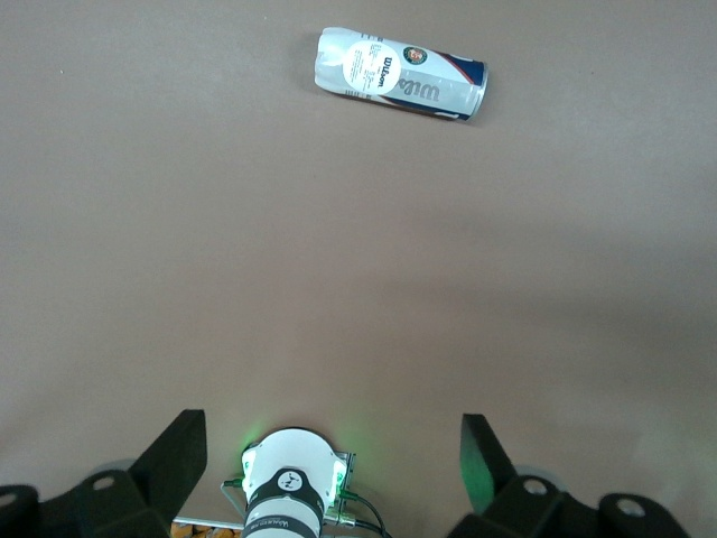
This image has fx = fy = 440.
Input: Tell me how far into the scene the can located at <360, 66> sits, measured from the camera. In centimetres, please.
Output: 52.4 centimetres
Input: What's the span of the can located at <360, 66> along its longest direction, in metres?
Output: 0.210 metres
